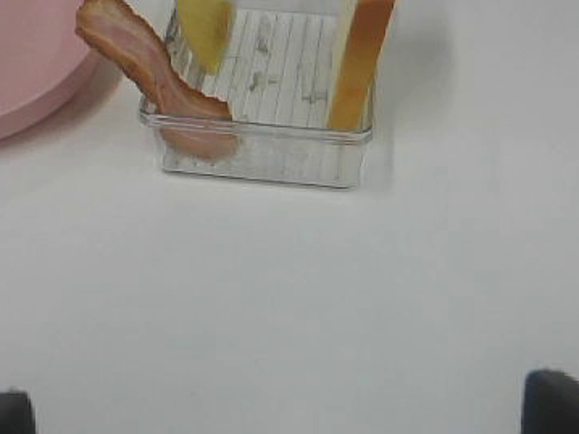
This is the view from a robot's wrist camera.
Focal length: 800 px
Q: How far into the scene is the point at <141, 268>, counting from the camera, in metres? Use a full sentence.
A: In this image, the depth of the point at <141, 268> is roughly 0.439 metres.
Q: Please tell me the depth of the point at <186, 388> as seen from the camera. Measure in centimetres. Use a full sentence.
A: In camera coordinates, the point at <186, 388> has a depth of 39.2 centimetres.
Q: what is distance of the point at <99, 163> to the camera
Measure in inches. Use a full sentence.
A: The distance from the camera to the point at <99, 163> is 19.3 inches.
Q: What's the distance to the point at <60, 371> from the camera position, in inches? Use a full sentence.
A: In this image, the depth of the point at <60, 371> is roughly 15.6 inches.
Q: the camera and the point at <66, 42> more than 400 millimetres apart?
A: Yep
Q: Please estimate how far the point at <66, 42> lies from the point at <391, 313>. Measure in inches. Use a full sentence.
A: The point at <66, 42> and the point at <391, 313> sit about 11.6 inches from each other.
